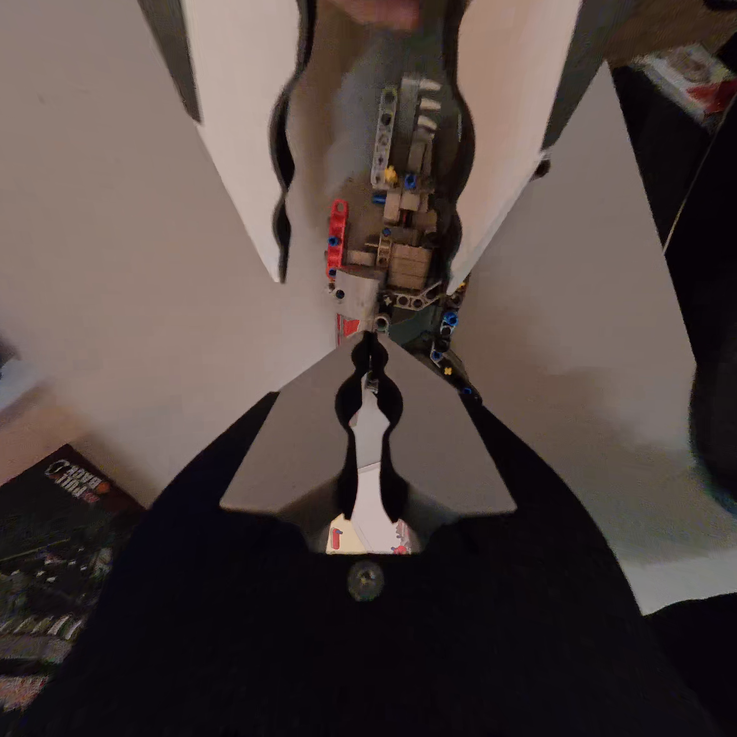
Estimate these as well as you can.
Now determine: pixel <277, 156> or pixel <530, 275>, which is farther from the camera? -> pixel <530, 275>
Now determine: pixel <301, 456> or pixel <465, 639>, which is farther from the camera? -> pixel <301, 456>
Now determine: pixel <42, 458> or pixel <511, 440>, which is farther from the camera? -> pixel <42, 458>
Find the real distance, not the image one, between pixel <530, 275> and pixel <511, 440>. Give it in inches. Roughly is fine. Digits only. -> 6
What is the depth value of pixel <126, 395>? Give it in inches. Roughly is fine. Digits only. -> 9
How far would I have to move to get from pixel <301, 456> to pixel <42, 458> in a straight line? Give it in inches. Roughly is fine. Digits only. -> 12
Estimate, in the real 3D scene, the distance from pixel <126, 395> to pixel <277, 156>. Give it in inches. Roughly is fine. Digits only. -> 9
